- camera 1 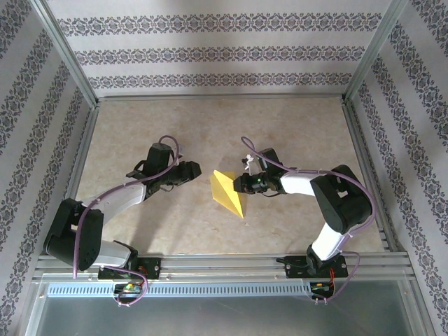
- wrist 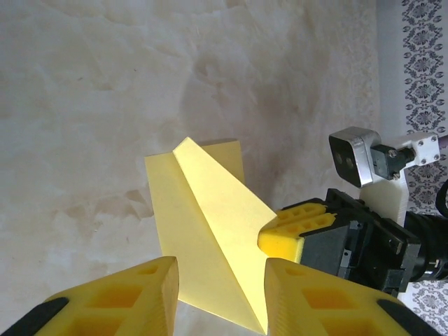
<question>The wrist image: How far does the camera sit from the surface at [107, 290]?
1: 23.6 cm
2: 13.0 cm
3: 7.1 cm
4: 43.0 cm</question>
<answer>3</answer>
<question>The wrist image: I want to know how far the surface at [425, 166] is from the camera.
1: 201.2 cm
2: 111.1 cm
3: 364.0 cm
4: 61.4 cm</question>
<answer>4</answer>
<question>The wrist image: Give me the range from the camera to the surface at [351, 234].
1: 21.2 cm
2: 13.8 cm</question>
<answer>1</answer>
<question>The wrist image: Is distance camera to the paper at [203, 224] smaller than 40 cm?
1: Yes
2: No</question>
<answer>1</answer>
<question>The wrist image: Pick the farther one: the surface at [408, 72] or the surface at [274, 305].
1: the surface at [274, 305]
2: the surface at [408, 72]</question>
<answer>2</answer>
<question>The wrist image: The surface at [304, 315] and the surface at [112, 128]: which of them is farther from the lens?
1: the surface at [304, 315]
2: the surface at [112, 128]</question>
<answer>2</answer>
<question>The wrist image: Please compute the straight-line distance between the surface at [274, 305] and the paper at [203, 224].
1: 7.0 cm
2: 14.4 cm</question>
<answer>2</answer>
